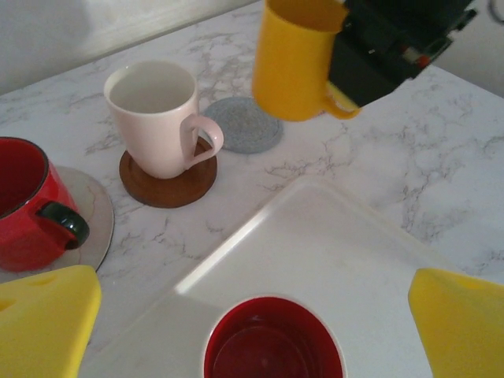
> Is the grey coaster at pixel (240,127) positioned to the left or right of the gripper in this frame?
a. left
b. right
a.
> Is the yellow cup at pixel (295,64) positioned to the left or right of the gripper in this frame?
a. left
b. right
b.
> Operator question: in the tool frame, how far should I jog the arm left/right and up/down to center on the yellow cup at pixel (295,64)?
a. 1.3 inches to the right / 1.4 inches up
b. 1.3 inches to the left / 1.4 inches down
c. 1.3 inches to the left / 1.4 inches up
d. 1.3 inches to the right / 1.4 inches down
a.
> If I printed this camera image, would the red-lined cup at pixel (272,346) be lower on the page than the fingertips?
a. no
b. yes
b.
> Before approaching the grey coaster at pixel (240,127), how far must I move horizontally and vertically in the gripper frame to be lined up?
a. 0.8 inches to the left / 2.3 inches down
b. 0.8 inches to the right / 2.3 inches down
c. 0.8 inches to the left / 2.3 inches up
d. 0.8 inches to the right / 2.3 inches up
a.
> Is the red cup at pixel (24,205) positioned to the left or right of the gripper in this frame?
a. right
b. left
b.
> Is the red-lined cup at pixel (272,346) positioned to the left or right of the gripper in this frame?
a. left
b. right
b.
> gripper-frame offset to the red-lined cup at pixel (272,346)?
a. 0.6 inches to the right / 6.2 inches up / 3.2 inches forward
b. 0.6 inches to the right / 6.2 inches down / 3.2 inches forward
b.
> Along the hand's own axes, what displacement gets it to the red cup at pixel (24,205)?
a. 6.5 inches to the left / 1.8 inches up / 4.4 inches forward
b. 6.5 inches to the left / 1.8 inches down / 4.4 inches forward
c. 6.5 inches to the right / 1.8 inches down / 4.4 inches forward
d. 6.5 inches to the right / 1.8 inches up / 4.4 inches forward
b.
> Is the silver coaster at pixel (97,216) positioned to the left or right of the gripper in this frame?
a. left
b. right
a.
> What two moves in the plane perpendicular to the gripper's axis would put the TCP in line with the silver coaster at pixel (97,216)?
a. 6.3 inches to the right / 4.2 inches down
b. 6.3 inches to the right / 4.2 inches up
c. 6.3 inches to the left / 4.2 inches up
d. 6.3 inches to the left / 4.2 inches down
d.
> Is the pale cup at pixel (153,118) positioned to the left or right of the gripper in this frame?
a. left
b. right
a.
